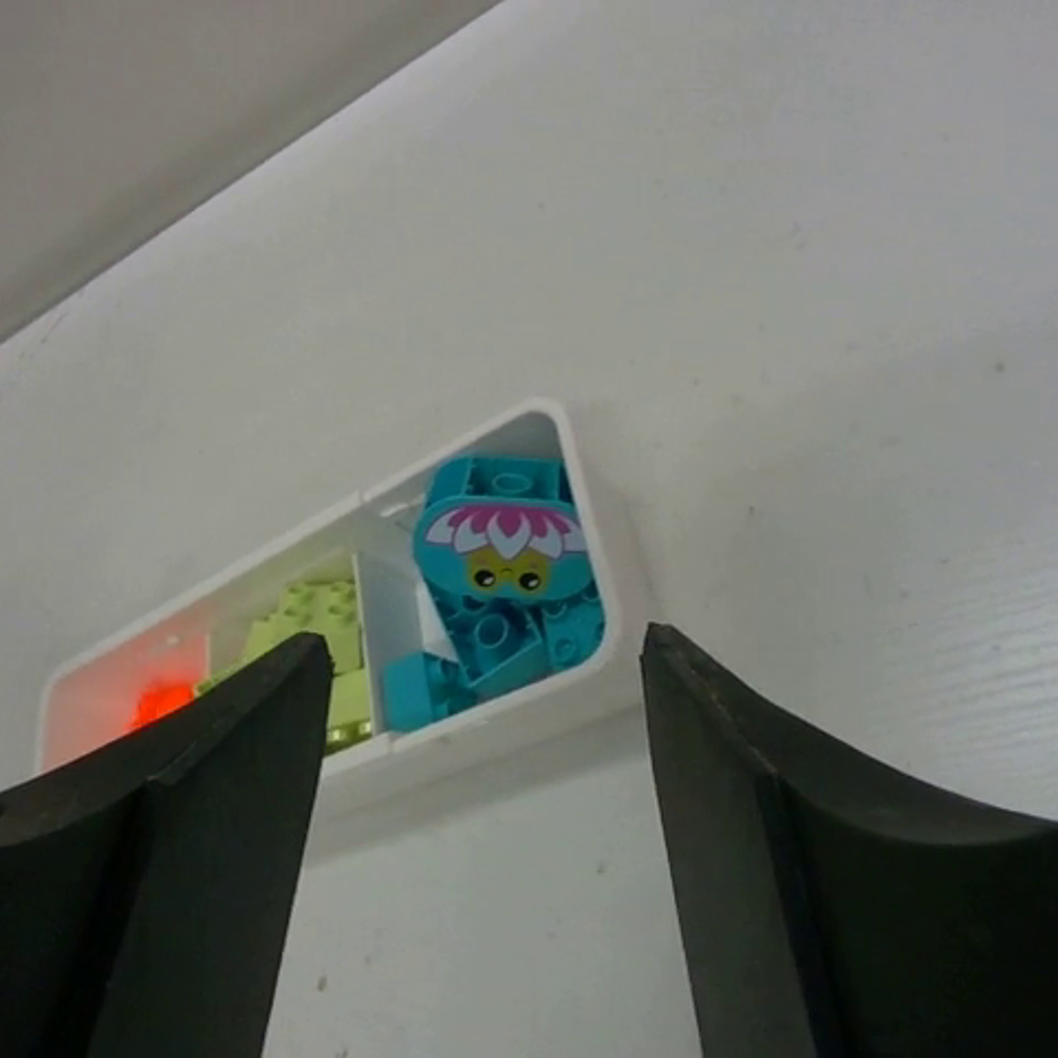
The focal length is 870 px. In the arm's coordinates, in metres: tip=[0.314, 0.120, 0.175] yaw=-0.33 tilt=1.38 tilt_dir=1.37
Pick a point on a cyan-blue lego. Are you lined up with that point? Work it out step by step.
Cyan-blue lego: pixel (499, 538)
Going straight down, the gripper lands at: (786, 786)
Gap right in the image: about -0.062 m
Gap up in the image: about 0.077 m
Image right, in the arm's axes = (cos(yaw), sin(yaw)) = (cos(-0.33), sin(-0.33)) = (0.946, -0.324)
Image up, in the arm's axes = (-sin(yaw), cos(yaw)) = (0.324, 0.946)
Move = gap right * image right + gap up * image up = -0.062 * (0.946, -0.324) + 0.077 * (0.324, 0.946) = (-0.034, 0.093) m
Goal = tip + move = (0.314, 0.120) + (-0.034, 0.093) = (0.280, 0.213) m
Length of the move = sqrt((-0.034)^2 + 0.093^2) = 0.099 m
Lined up (within 0.02 m)? 0.099 >= 0.02, so no
